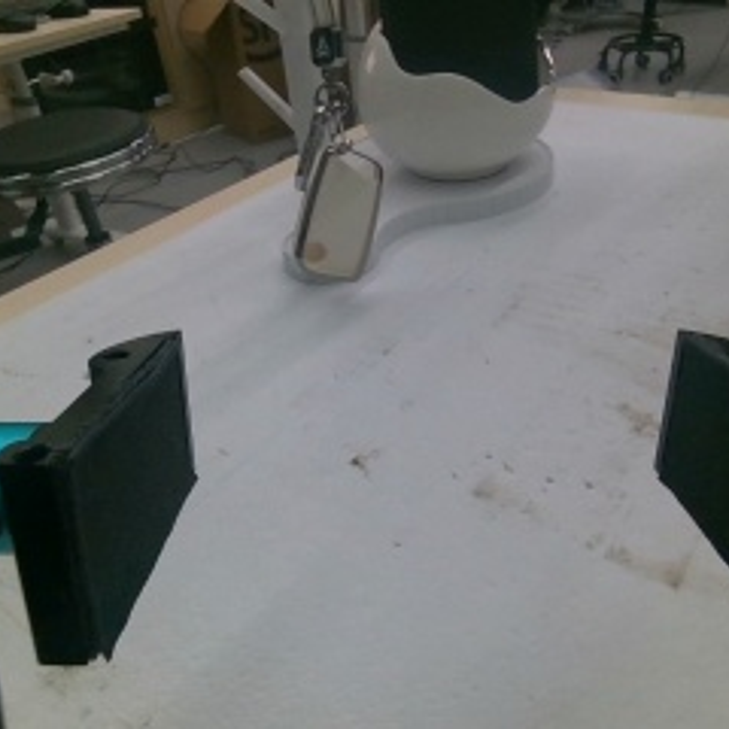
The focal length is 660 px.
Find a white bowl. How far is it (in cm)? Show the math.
Location: (451, 129)
Edges: (360, 87), (530, 143)
Apparent span = √((530 - 360)² + (143 - 87)²) = 179 px
Actual span ≈ 11.6 cm
Depth = focal length · actual span / apparent span = 660 · 11.6 / 179 = 42.8 cm
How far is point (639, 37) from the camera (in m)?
3.034
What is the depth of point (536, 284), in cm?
36.1
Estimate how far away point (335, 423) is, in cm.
28.3
